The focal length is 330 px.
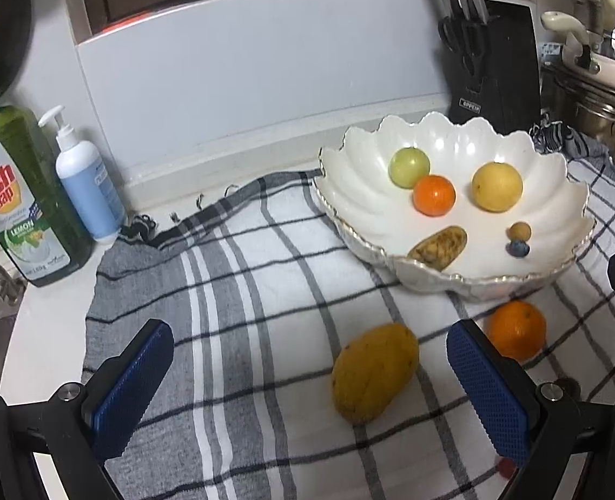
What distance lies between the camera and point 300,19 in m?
0.35

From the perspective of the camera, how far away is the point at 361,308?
27.5 cm

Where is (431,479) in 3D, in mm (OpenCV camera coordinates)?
(78, 148, 164)

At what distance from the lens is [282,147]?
44.3 cm

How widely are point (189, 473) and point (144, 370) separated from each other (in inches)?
6.19

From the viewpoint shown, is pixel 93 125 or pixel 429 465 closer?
pixel 429 465

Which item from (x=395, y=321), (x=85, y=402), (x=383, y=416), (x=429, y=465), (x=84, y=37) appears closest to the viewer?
(x=85, y=402)

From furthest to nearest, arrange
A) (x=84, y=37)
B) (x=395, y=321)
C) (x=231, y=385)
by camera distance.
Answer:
(x=84, y=37) > (x=395, y=321) > (x=231, y=385)

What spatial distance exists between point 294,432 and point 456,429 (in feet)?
0.36

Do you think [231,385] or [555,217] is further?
[555,217]

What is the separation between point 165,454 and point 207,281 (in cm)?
17.2

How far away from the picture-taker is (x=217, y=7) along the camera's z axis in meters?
0.31

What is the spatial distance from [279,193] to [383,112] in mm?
211

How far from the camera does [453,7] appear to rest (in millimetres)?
330

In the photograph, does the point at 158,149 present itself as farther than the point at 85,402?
Yes

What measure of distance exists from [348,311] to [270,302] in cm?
6.9

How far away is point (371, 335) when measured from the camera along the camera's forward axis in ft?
0.72

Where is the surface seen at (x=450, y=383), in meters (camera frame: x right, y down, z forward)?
(0.102, 0.098, 0.212)

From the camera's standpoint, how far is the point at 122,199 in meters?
0.41

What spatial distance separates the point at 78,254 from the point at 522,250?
0.50m

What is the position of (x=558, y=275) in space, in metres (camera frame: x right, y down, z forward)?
(0.192, 0.023, 0.202)

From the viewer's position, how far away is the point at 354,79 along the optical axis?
1.402 ft

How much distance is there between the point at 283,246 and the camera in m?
0.34
